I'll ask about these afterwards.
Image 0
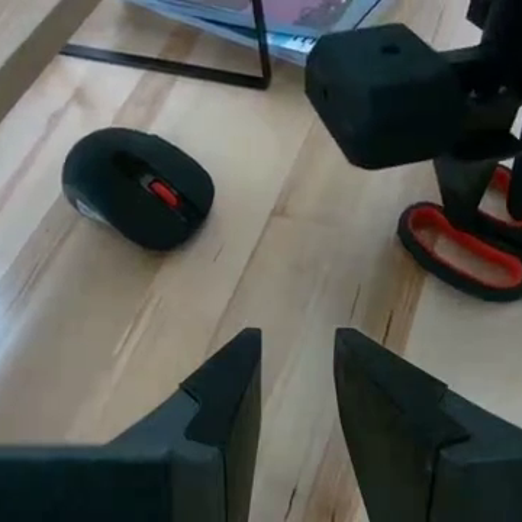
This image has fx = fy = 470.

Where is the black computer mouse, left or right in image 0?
left
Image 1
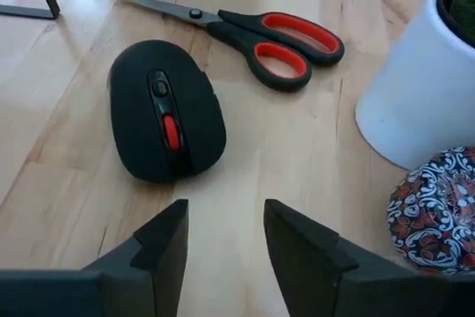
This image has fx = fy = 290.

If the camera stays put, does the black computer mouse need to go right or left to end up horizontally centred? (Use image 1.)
right
